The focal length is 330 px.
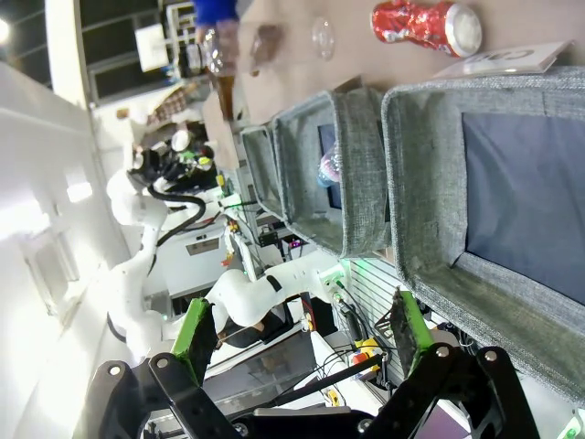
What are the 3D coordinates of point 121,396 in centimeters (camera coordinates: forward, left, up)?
(8.5, 5.4, -5.3)

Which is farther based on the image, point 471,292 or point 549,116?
point 471,292

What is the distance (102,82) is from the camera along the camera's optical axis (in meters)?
4.502

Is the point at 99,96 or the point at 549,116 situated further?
the point at 99,96

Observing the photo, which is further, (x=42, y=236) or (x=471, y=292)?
(x=42, y=236)

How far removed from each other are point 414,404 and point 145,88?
19.196 ft

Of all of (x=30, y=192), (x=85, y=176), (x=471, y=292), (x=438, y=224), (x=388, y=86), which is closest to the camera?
(x=471, y=292)

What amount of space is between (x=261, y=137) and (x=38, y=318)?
2.265 meters

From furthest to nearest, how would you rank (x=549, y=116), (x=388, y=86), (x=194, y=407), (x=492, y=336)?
(x=388, y=86) → (x=492, y=336) → (x=549, y=116) → (x=194, y=407)

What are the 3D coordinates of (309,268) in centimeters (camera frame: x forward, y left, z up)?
(103.2, -5.1, -13.2)

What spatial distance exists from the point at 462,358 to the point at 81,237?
4.077 m

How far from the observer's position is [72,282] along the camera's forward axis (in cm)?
272.0

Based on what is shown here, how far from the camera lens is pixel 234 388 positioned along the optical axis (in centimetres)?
422.3

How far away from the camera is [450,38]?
9.29 inches

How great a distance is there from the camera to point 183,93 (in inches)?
180.69

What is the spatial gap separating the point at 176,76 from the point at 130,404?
5.686 metres

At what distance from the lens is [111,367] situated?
0.306 feet

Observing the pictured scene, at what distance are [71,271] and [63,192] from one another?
0.970 meters

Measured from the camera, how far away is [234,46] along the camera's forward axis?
456 millimetres

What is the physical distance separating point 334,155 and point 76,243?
3.551 meters

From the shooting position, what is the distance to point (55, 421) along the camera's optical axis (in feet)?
5.043

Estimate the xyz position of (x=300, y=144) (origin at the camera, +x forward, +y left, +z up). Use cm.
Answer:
(65.6, -1.5, 16.3)

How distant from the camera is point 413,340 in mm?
111
